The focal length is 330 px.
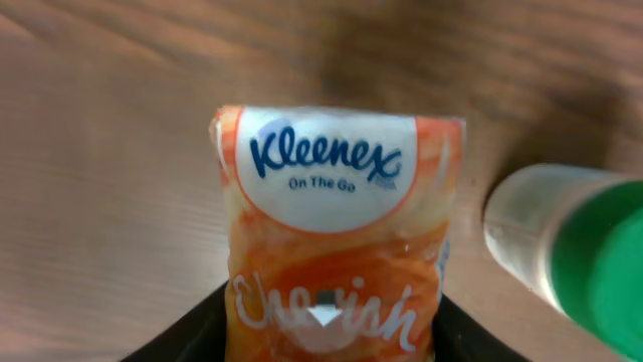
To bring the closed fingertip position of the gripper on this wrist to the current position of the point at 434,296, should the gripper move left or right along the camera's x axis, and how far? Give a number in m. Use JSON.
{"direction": "right", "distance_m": 0.024}

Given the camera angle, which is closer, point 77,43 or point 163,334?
point 163,334

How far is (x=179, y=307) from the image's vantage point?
201mm

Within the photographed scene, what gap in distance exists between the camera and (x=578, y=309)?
120 mm

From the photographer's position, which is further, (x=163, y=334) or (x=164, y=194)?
(x=164, y=194)

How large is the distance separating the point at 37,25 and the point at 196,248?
0.147 metres

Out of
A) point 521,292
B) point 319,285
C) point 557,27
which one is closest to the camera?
point 319,285

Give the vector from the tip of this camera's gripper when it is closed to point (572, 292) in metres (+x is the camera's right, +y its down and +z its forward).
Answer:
(0.093, 0.007, 0.024)

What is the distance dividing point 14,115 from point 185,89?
0.098 metres

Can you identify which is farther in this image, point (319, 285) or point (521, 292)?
point (521, 292)

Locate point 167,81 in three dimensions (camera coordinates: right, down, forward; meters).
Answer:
(-0.086, -0.055, 0.178)

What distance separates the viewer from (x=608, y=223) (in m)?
0.111

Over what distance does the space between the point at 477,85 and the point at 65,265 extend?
0.264m

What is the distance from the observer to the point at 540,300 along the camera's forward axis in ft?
0.656

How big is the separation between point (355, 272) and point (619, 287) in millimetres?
106

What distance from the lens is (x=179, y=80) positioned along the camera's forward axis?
0.178 metres

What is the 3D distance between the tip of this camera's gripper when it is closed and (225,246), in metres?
0.114

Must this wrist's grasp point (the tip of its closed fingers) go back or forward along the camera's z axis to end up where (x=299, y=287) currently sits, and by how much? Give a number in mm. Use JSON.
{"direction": "back", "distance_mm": 33}

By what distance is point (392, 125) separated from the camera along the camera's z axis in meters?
0.063

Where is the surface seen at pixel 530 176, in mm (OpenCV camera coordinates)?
(107, -3, 167)

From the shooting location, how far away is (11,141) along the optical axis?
0.601ft

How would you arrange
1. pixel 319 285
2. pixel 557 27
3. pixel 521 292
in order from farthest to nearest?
pixel 521 292 → pixel 557 27 → pixel 319 285

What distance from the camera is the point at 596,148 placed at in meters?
0.185

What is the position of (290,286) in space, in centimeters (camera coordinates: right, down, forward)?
(-0.6, 2.0, 6.3)

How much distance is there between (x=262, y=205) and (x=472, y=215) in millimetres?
162

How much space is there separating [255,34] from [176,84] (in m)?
0.052

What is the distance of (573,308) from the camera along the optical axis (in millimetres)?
122
